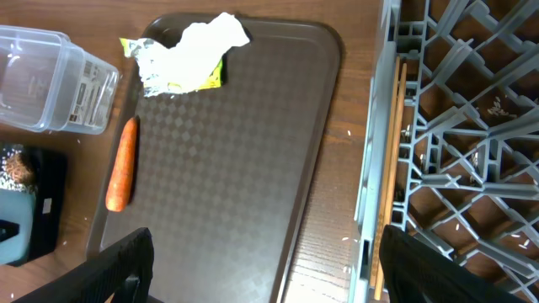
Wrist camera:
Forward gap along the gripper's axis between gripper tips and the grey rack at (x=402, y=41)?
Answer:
Approx. 24.8 centimeters.
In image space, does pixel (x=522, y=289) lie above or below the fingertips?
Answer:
Pixel (x=522, y=289) appears below the fingertips in the photo.
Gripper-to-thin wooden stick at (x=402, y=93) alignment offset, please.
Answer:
Shift it 13.9 centimeters to the right and 0.8 centimeters up.
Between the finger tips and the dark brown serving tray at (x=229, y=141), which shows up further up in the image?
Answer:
The dark brown serving tray at (x=229, y=141) is further up in the image.
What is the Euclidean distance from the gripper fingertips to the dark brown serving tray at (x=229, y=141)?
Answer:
It measures 27.7 centimeters.
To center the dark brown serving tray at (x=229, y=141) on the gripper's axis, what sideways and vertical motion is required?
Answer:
To center the dark brown serving tray at (x=229, y=141) on the tool axis, the gripper moves 5.1 centimeters to the left and 7.0 centimeters down.
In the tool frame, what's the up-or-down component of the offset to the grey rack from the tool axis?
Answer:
Move 5.6 centimeters up.
